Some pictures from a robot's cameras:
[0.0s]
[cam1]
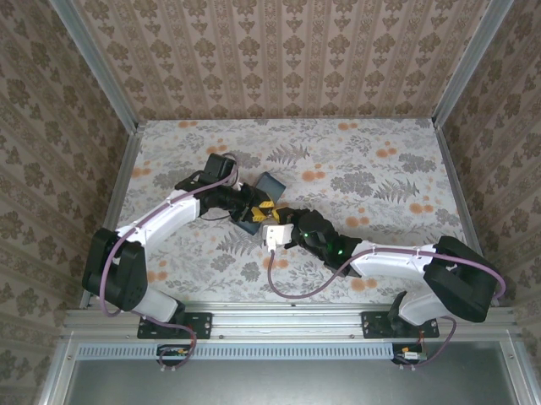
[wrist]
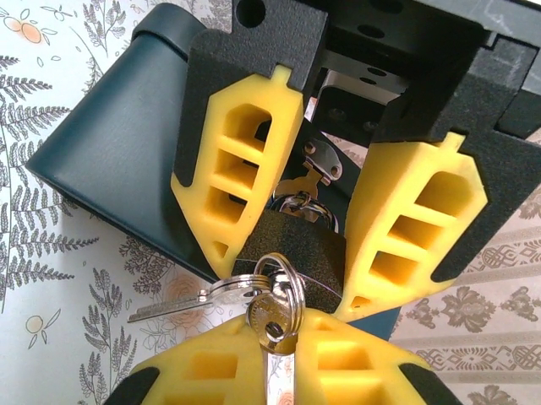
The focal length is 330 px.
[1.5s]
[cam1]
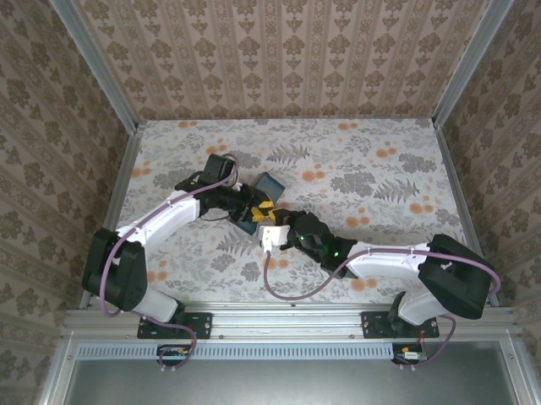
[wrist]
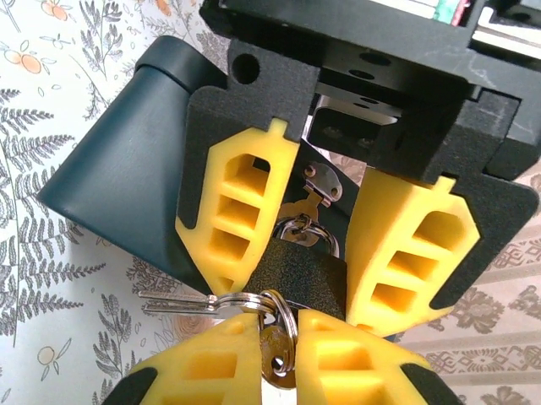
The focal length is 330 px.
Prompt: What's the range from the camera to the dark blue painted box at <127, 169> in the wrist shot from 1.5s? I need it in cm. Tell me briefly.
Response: Approximately 10.4 cm.

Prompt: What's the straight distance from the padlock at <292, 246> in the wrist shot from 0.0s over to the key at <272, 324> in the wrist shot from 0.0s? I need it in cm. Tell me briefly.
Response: About 2.2 cm, straight-line.

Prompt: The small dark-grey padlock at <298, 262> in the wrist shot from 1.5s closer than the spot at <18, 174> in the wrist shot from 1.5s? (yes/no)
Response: yes

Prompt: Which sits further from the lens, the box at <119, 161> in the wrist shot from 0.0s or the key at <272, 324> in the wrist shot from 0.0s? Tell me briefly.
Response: The box is more distant.

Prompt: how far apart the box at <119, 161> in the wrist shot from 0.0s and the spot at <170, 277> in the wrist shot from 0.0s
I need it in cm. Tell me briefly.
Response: I get 16.8 cm.

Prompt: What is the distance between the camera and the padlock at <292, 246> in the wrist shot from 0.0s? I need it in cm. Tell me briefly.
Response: Maybe 9.3 cm.

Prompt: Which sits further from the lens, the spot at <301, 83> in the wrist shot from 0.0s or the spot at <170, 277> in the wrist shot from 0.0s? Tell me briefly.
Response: It's the spot at <170, 277> in the wrist shot from 0.0s.

